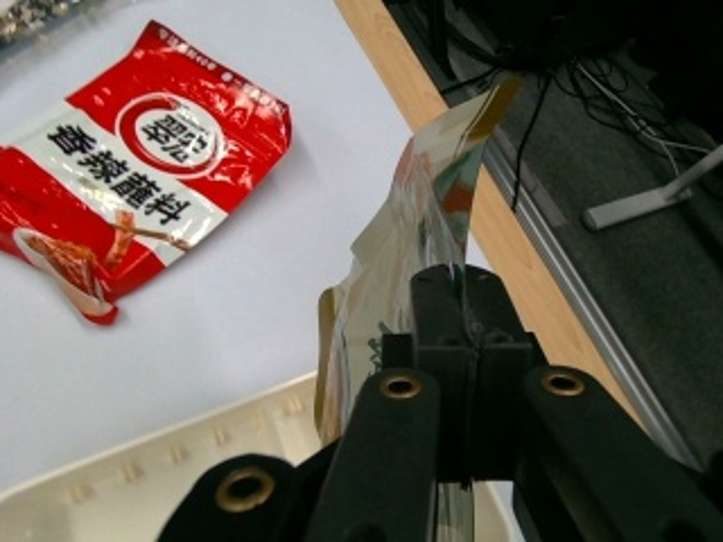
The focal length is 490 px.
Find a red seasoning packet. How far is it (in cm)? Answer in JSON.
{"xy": [102, 190], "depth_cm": 34.5}
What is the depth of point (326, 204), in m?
0.415
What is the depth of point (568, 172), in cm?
157.4
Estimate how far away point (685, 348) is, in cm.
141.9
